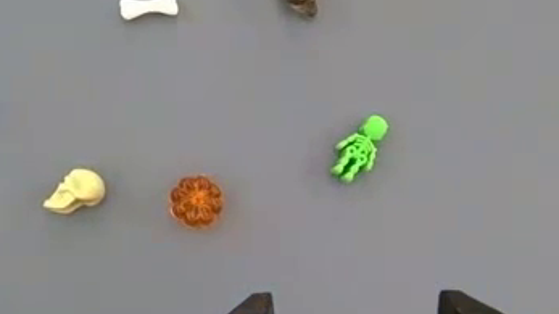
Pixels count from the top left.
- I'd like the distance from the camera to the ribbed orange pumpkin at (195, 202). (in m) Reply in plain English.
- The z-distance from the camera to the ribbed orange pumpkin at (195, 202) is 0.231 metres.
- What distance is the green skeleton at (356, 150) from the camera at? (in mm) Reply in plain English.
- The estimated depth of the green skeleton at (356, 150) from the camera is 247 millimetres.
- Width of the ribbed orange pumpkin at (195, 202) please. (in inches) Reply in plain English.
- The width across the ribbed orange pumpkin at (195, 202) works out to 0.9 inches.
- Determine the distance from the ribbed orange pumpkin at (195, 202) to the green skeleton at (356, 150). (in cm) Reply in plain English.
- The green skeleton at (356, 150) lies at a distance from the ribbed orange pumpkin at (195, 202) of about 7.8 centimetres.
